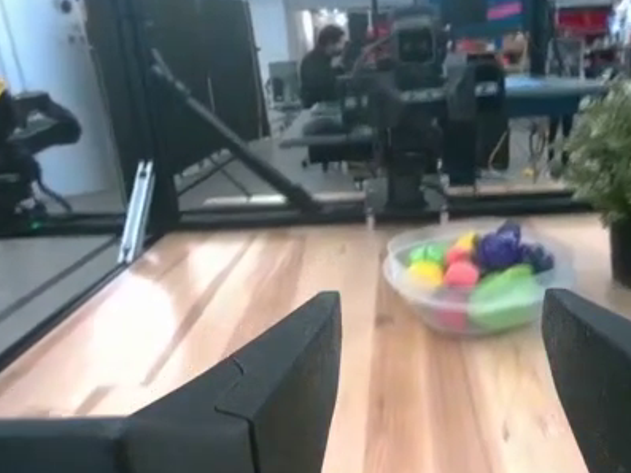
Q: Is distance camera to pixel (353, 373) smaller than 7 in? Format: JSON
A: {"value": false}
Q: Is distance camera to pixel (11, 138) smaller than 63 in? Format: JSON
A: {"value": true}
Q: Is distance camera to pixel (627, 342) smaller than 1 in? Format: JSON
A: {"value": false}
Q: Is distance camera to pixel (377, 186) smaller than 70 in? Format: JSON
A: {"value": true}
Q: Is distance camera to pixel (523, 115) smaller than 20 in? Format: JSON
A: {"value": false}
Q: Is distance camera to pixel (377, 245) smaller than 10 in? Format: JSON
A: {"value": false}
